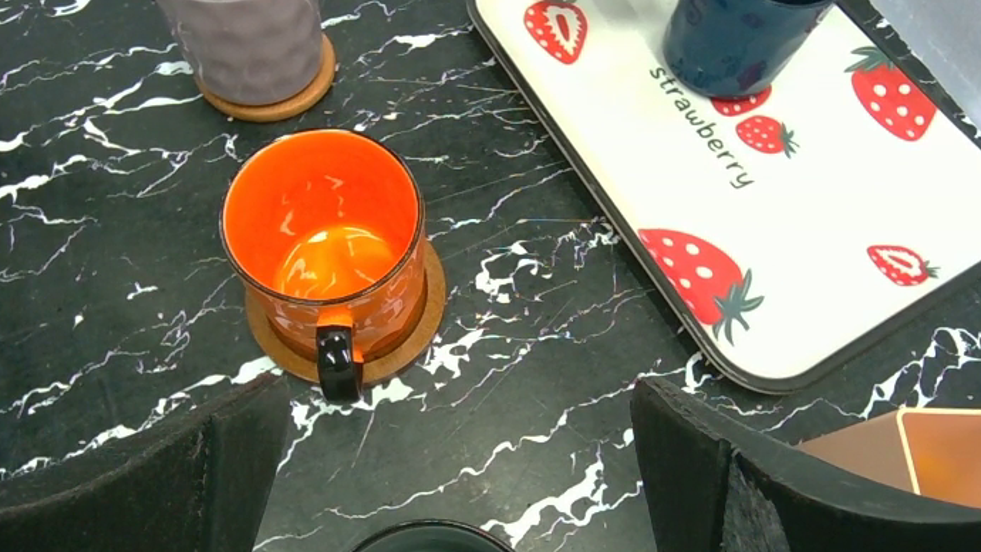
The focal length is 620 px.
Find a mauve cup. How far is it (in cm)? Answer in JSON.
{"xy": [242, 12], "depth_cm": 31.6}
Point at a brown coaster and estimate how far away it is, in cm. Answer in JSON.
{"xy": [259, 114], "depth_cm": 38.4}
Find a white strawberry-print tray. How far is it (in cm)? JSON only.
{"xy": [808, 202], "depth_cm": 40.2}
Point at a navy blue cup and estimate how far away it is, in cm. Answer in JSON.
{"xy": [749, 12], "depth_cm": 35.6}
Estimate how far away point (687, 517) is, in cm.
11.0
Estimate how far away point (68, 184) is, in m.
0.36
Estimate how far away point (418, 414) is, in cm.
33.1
